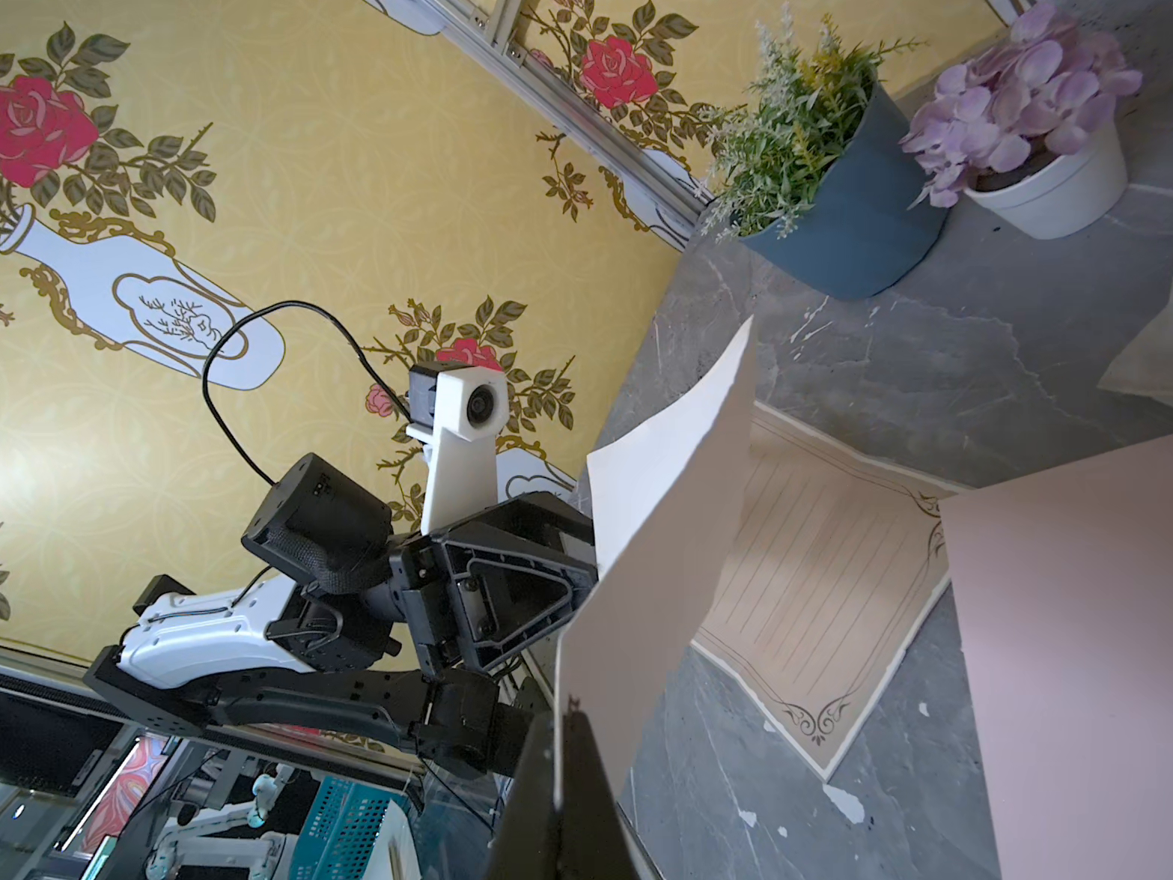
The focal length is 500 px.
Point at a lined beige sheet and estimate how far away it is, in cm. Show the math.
Location: (836, 569)
Endpoints: (763, 706), (866, 458)
Size in the image = sqrt((866 - 763)^2 + (706 - 458)^2) = 269 px
True size: about 18.3 cm
Distance from the camera = focal length * true size / size in the image = 500 * 18.3 / 269 = 34.0 cm
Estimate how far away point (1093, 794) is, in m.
0.21
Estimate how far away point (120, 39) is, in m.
0.60
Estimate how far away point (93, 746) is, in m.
0.71
